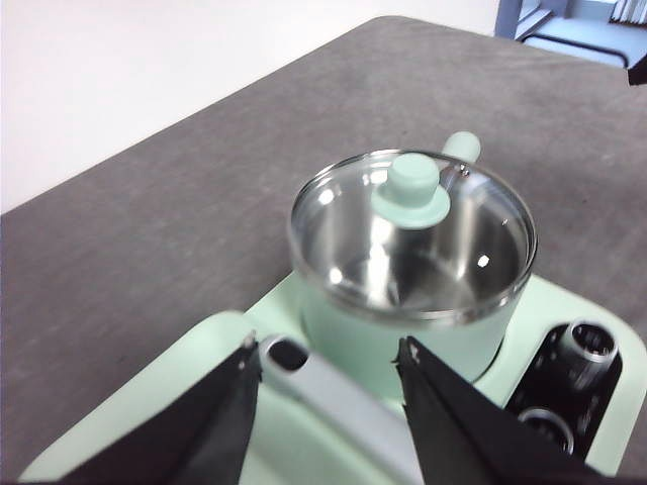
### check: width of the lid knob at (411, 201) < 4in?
yes

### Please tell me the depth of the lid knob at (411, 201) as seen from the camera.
around 10.8in

